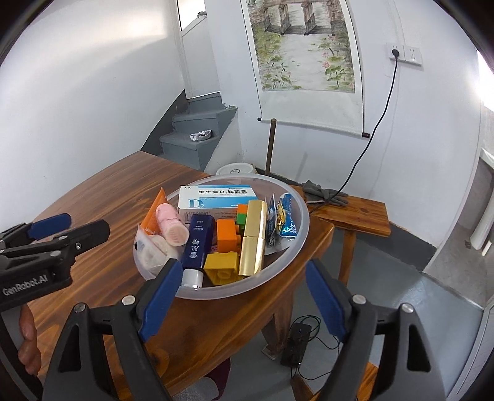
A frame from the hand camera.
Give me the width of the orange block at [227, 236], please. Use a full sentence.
The width of the orange block at [227, 236] is 0.8 inches.
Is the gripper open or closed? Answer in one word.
Open
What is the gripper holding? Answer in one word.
Nothing
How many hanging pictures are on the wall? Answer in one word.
One
